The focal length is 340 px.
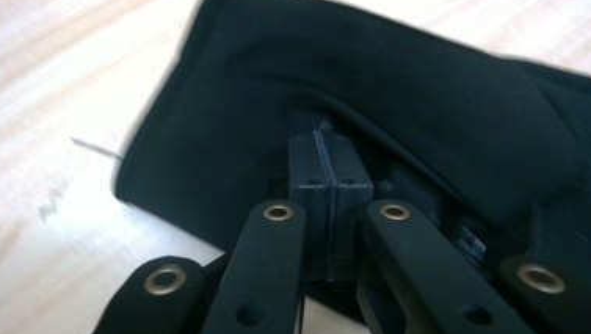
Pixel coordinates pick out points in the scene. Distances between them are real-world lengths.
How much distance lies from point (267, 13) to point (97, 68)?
0.072 meters

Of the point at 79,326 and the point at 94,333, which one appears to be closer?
the point at 94,333

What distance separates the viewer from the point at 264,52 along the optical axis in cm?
12.0

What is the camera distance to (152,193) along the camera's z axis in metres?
0.105

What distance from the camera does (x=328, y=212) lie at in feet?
0.276

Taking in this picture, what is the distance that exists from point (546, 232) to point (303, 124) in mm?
79

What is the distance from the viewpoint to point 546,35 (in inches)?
5.10

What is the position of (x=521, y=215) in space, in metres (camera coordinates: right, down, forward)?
(0.066, 0.014, 0.099)

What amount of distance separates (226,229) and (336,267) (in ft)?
0.114

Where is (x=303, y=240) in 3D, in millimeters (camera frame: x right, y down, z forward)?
(2, 14, 67)

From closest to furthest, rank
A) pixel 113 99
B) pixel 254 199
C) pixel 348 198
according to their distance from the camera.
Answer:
1. pixel 348 198
2. pixel 254 199
3. pixel 113 99

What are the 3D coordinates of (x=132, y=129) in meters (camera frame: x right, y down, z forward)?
(-0.059, -0.014, 0.122)

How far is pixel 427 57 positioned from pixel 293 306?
0.354 ft

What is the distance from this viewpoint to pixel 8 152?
126mm

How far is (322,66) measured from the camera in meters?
0.119

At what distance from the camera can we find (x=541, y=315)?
0.052 meters

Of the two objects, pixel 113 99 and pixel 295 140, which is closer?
pixel 295 140

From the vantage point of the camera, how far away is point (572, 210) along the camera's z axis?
0.097 meters

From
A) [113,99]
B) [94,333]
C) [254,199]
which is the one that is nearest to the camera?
[94,333]

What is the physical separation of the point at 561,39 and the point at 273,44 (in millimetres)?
109

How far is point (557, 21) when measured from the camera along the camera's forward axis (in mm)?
131

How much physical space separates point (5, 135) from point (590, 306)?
0.177 meters

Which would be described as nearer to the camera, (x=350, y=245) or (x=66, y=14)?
(x=350, y=245)
